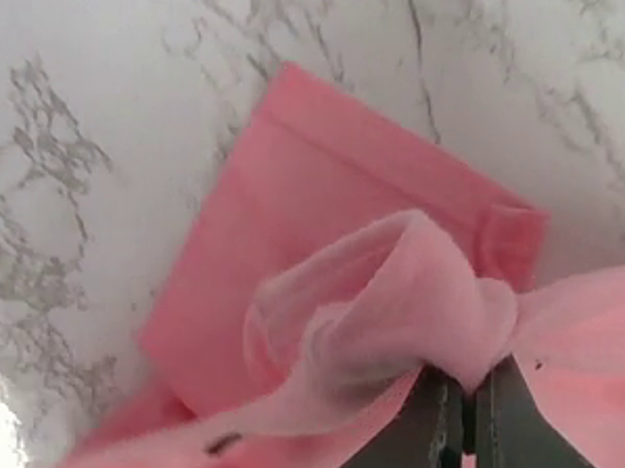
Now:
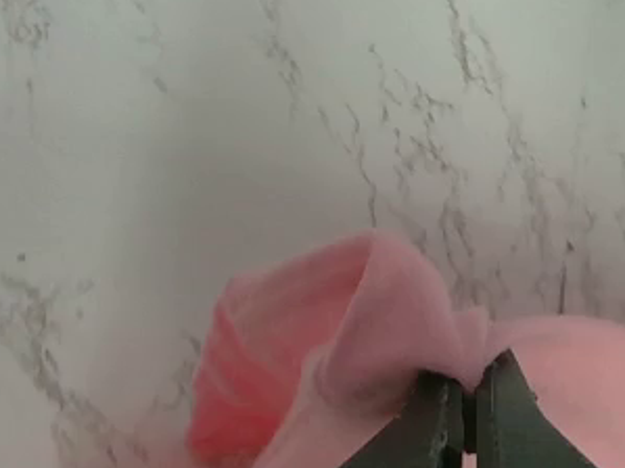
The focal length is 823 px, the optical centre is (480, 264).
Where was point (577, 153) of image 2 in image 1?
out of view
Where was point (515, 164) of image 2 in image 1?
out of view
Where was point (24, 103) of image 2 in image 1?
out of view
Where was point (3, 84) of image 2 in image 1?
out of view
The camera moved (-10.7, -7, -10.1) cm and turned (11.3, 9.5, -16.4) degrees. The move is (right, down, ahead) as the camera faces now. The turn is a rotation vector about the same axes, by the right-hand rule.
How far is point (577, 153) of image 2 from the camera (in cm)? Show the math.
Same point in image 1: out of view, so can't triangulate
Depth by eye ≈ 47.6 cm
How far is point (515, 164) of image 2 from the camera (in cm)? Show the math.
Same point in image 1: out of view, so can't triangulate
Depth by eye ≈ 45.4 cm
